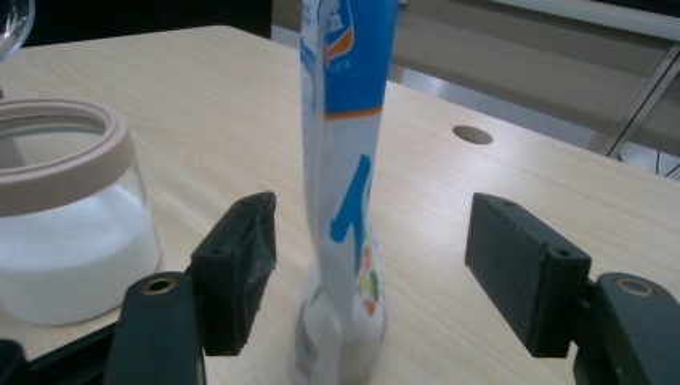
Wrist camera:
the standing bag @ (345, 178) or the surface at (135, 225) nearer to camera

The standing bag @ (345, 178)

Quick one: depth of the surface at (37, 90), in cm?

38 centimetres

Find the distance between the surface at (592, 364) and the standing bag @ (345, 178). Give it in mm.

65 millimetres

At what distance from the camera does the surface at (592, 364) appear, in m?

0.07 metres

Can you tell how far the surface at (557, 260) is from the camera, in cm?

7 centimetres

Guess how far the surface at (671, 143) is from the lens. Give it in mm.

1308 millimetres

